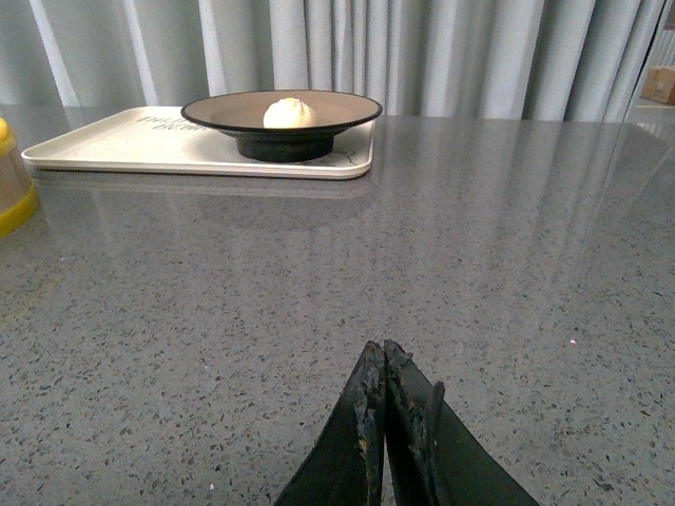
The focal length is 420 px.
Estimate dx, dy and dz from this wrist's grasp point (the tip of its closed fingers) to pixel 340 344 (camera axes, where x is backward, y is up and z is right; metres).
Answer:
(-0.114, -0.021, -0.007)

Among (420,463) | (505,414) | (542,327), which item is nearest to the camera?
(420,463)

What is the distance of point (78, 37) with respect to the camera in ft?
2.288

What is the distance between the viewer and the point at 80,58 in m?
0.712

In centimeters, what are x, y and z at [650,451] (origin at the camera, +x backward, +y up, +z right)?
(-16.3, -7.6, 12.2)

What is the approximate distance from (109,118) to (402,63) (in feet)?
1.454

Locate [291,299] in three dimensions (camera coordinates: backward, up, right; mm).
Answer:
(-246, -25, -27)

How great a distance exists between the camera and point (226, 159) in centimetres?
46.3

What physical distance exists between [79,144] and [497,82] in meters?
0.605

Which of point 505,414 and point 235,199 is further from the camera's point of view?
point 235,199

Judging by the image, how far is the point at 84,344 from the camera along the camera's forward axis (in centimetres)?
21.2

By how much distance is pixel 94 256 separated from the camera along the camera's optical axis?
0.288 meters

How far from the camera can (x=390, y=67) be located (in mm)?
658

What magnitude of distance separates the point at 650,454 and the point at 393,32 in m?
0.627

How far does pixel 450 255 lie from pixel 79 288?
0.241 m

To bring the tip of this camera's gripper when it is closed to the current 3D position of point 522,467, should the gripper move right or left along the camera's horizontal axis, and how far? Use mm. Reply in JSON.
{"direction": "right", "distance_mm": 61}

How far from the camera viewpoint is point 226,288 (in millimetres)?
256

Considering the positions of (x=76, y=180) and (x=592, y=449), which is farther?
(x=76, y=180)

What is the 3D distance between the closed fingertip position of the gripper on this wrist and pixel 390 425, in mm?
24

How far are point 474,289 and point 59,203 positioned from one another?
13.79 inches

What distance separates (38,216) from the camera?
1.123ft

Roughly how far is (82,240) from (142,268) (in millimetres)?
71

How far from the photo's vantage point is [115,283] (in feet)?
0.853

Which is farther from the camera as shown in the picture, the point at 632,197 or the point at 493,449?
the point at 632,197

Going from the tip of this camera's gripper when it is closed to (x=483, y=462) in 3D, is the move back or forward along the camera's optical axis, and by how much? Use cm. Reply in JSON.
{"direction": "back", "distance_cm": 3.7}

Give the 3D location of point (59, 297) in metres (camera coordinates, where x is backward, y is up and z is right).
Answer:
(-0.246, -0.024, -0.164)

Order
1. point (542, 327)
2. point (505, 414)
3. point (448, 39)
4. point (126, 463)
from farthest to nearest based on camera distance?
point (448, 39) > point (542, 327) > point (505, 414) > point (126, 463)
